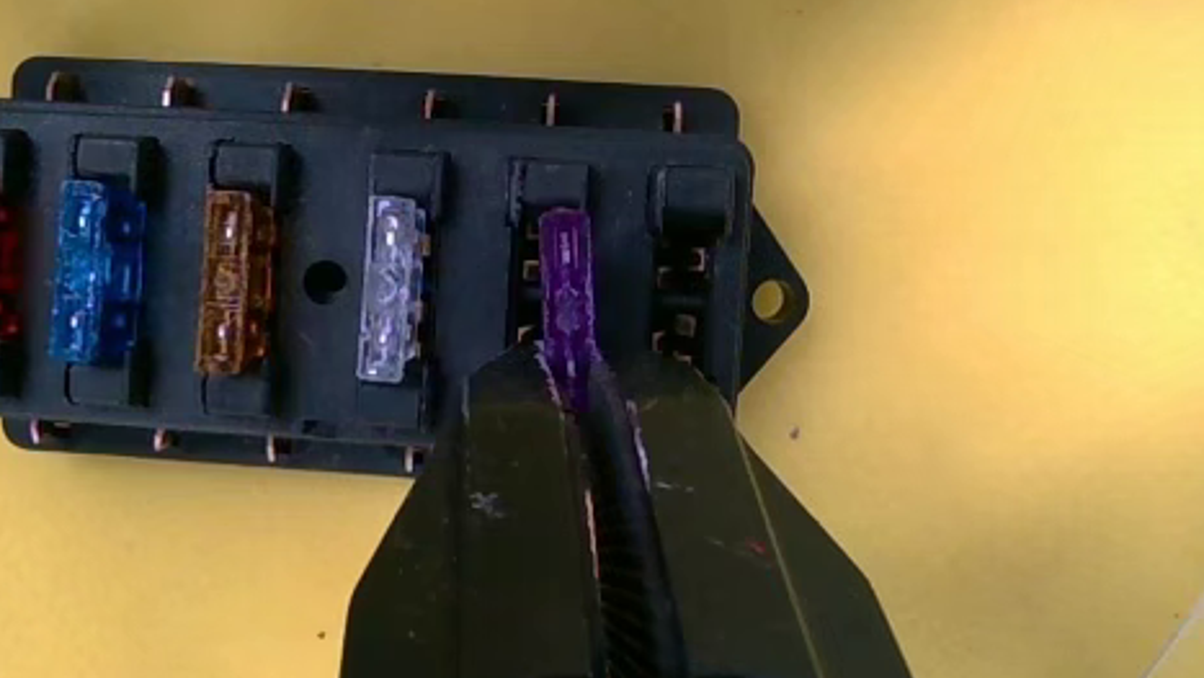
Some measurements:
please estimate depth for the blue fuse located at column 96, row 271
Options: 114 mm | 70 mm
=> 114 mm
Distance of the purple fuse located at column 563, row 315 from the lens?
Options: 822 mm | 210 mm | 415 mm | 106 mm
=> 106 mm
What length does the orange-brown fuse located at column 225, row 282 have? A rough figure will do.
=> 21 mm
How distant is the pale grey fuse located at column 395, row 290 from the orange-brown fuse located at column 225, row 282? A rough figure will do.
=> 19 mm
